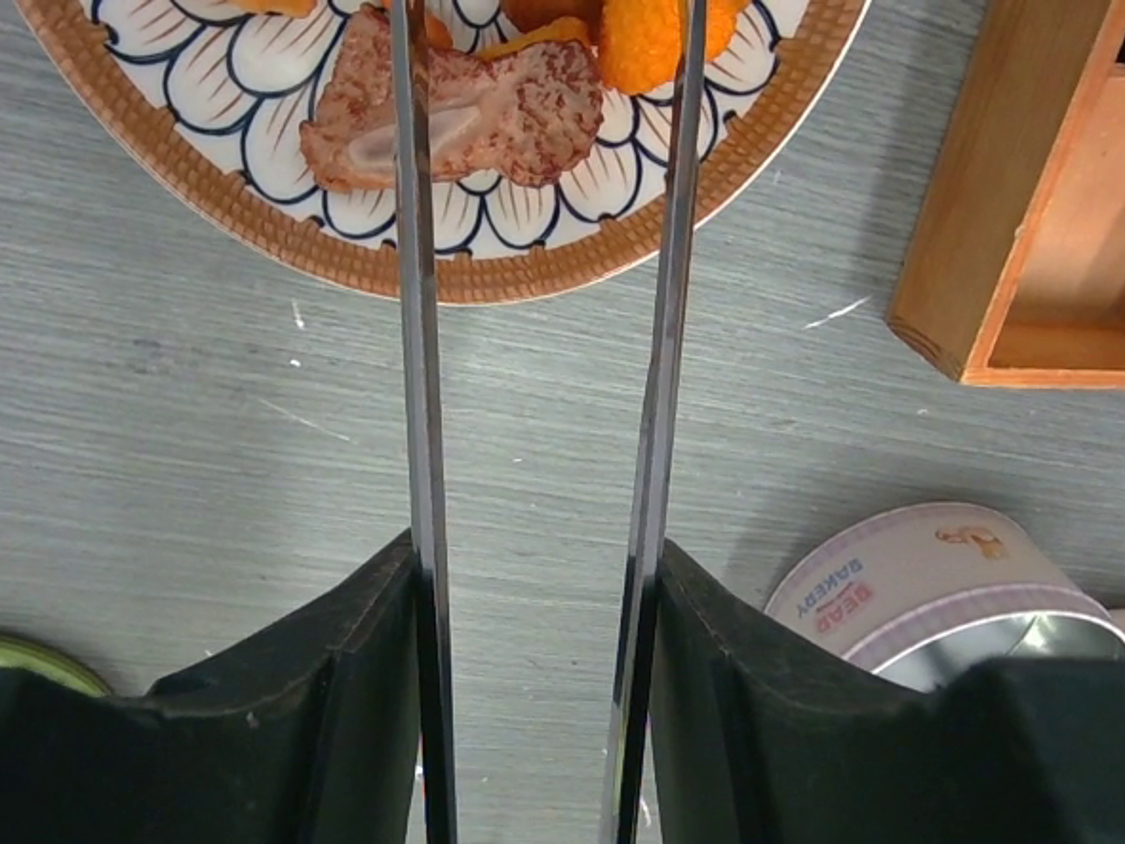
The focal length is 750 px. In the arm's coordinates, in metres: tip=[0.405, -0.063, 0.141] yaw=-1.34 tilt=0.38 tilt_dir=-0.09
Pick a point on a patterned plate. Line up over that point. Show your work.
Patterned plate: pixel (204, 86)
Going straight down, the gripper lands at: (493, 330)
Gap right in the picture ≈ -0.074 m
Gap up in the picture ≈ 0.077 m
Picture right, in the arm's axes = (cos(yaw), sin(yaw)) = (cos(-1.34), sin(-1.34)) = (0.229, -0.973)
Picture up, in the arm's axes = (-sin(yaw), cos(yaw)) = (0.973, 0.229)
Move = gap right × picture right + gap up × picture up = -0.074 × (0.229, -0.973) + 0.077 × (0.973, 0.229) = (0.058, 0.090) m
Target = tip + move = (0.405, -0.063) + (0.058, 0.090) = (0.463, 0.027) m
Length of the move = √(0.058² + 0.090²) = 0.107 m
Lined up before moving (within 0.02 m)? 0.107 ≥ 0.02, so no
